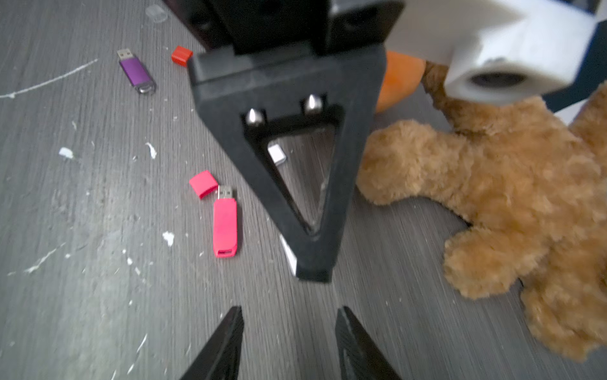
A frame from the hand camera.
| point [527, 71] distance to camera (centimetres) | 8 |
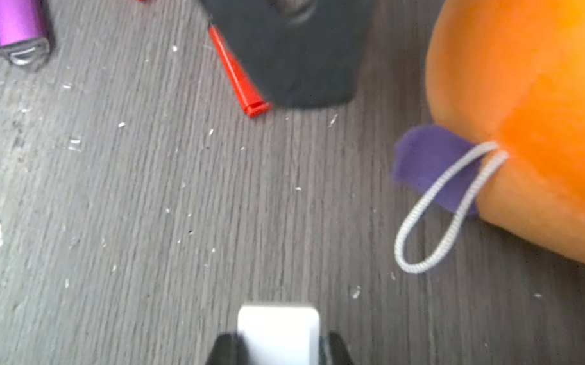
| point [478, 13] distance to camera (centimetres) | 12 |
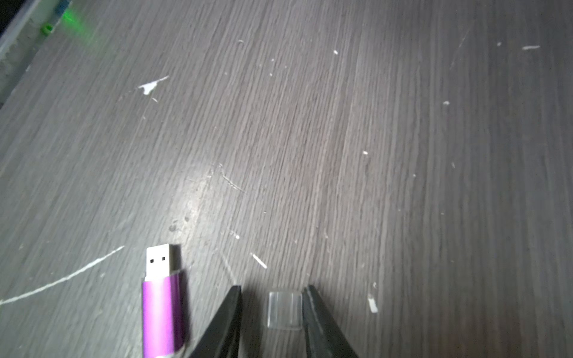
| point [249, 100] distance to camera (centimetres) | 13 |
